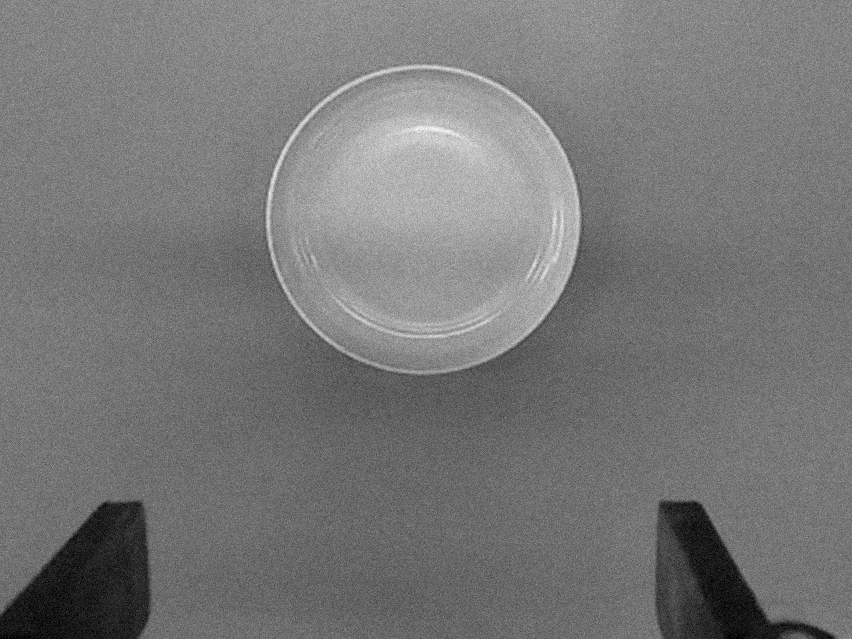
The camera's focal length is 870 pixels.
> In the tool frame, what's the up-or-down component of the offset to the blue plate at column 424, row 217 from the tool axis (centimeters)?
1.1 centimeters up.
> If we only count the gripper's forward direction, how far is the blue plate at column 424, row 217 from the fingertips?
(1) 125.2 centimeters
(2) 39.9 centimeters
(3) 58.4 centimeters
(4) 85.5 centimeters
(2) 39.9 centimeters
